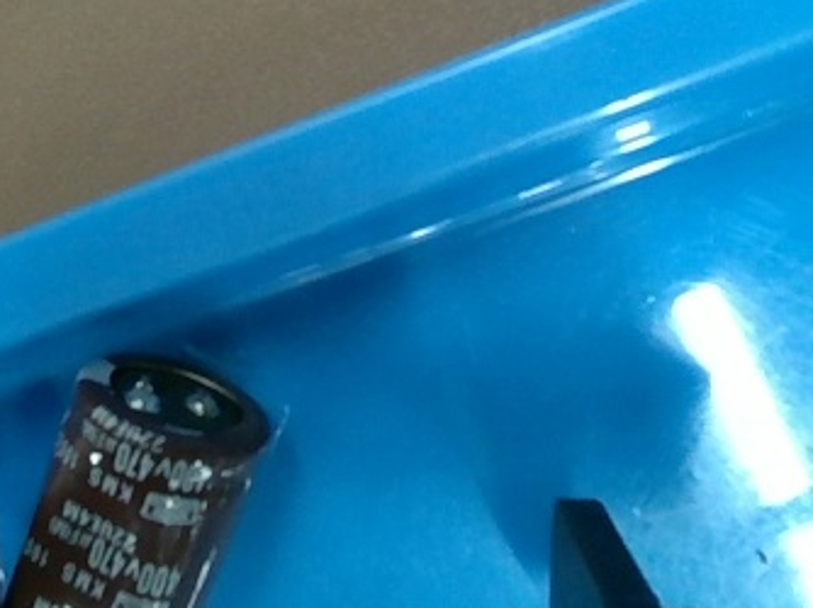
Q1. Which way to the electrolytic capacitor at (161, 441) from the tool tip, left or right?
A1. Left

